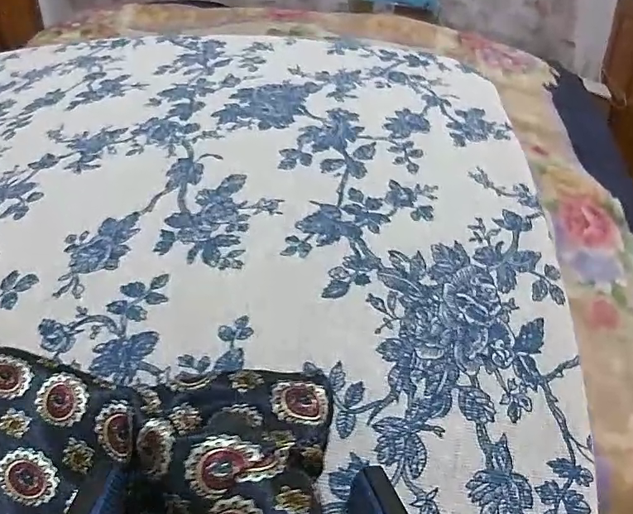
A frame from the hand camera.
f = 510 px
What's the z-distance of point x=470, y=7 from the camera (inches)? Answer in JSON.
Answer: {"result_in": 70.2}
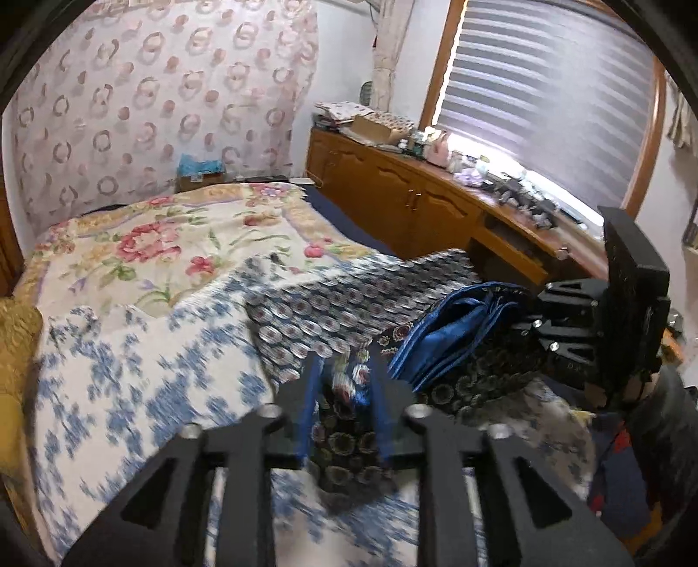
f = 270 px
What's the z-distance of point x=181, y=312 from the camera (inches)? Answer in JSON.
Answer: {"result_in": 9.8}
